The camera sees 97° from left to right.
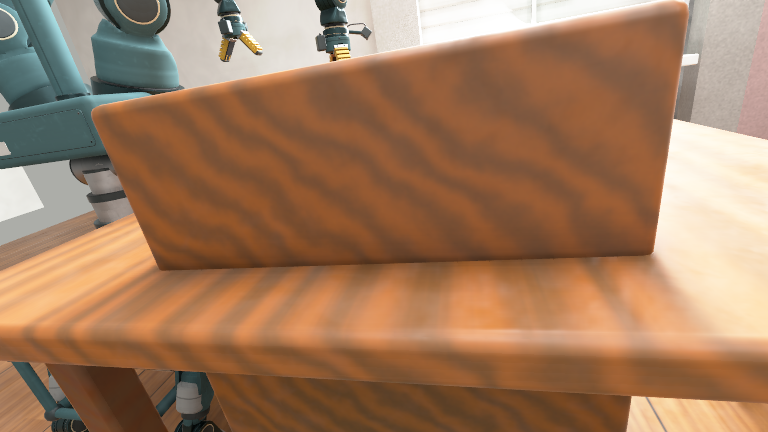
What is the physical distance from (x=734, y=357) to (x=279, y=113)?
11.79 inches

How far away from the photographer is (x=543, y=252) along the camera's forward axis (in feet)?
0.84

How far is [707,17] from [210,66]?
12.598ft

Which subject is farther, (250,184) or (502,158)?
(250,184)

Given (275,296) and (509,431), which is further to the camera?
(509,431)

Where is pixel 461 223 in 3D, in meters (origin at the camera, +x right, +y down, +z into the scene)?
(0.059, 0.006, 0.259)

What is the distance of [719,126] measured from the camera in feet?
7.88

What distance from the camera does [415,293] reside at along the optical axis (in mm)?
241

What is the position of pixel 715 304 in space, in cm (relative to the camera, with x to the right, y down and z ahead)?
(18.3, 4.9, 18.8)

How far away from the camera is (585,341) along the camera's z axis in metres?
0.18

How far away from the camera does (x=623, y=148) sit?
0.714 feet

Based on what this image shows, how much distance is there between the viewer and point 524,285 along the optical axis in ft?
0.76

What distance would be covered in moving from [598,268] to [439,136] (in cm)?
14.3

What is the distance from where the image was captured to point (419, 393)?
0.34 m

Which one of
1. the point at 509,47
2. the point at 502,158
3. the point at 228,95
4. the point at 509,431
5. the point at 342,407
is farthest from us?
the point at 342,407

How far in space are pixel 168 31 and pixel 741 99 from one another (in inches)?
180.61

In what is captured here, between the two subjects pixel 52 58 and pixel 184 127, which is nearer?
pixel 184 127

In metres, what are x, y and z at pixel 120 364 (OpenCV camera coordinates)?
(-0.205, 0.116, 0.265)

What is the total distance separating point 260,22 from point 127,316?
331.3 cm

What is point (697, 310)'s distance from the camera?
0.19 m

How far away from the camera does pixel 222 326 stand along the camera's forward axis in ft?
0.79

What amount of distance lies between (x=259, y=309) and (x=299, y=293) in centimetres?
3.1

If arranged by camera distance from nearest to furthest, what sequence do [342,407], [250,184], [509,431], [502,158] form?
[502,158] → [250,184] → [509,431] → [342,407]
